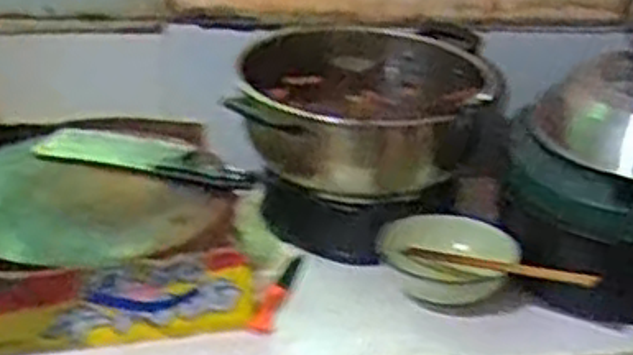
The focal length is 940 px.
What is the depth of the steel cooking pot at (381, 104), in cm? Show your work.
Opposite edges: (235, 66), (496, 118)
Actual size ~ 35.3 cm
Apparent size = sqrt((496 - 235)**2 + (118 - 66)**2) = 266 px
Distance from the camera = focal length * actual size / apparent size = 940 * 35.3 / 266 = 124.7 cm
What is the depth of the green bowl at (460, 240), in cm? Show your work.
Opposite edges: (379, 255), (520, 255)
Actual size ~ 17.4 cm
Apparent size = 520 - 379 = 141 px
Distance from the camera = focal length * actual size / apparent size = 940 * 17.4 / 141 = 116.0 cm
